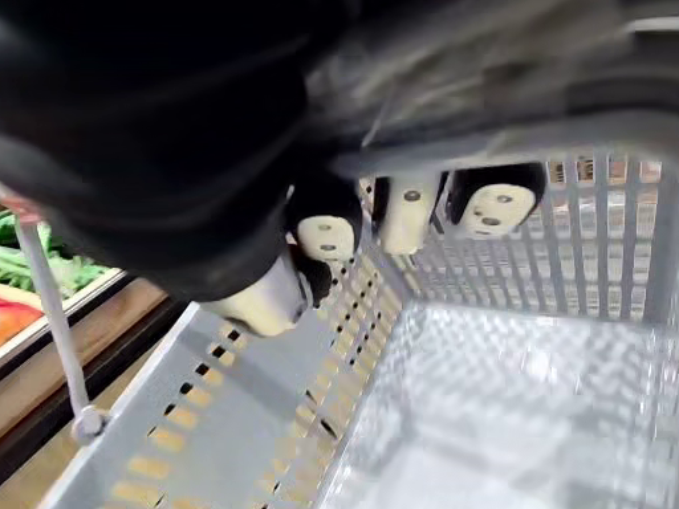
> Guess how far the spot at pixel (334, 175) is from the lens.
8.2 centimetres
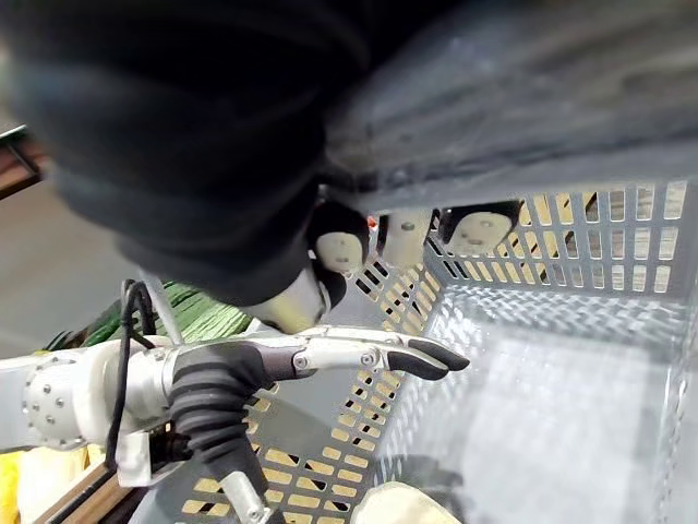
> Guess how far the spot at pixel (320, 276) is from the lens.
10.5 centimetres
